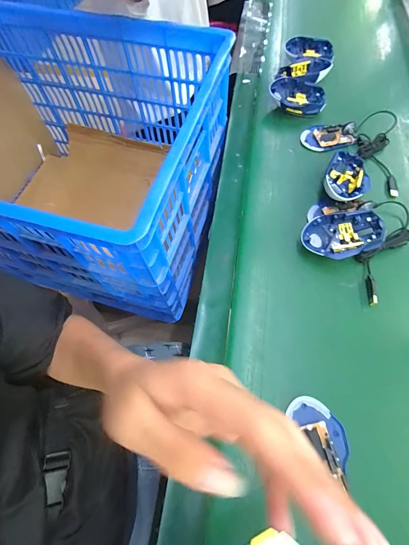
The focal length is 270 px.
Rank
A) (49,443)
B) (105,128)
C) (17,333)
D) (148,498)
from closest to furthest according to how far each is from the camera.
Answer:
(17,333) < (49,443) < (148,498) < (105,128)

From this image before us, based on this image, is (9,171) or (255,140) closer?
(255,140)

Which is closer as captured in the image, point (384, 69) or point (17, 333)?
point (17, 333)

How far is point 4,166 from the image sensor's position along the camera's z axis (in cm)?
85.4

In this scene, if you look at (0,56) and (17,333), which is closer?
(17,333)

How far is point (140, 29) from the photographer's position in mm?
513

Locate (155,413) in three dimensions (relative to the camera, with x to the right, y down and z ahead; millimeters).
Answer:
(-26, 74, 141)

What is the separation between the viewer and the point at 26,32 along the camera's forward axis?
58.2 cm

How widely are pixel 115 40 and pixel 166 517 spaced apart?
2.633ft

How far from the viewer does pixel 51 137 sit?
832 millimetres

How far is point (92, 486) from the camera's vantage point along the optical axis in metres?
0.338

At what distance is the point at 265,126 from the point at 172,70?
0.224 metres

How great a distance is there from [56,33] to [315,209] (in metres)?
0.657

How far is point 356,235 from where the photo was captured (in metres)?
0.423

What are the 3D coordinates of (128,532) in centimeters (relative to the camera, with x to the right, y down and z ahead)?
(-10.1, 34.5, 35.5)

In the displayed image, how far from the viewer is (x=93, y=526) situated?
32.9 centimetres

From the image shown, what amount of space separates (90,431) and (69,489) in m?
0.061

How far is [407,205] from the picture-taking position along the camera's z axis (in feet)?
1.621

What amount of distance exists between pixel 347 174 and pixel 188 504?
1.838 ft

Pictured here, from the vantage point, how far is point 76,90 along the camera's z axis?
0.681 meters

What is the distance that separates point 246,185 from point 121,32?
1.294ft

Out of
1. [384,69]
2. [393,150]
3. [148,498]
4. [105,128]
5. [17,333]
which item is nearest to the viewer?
[17,333]

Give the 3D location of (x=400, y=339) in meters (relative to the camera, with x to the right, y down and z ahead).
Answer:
(0.344, 0.118, 0.471)
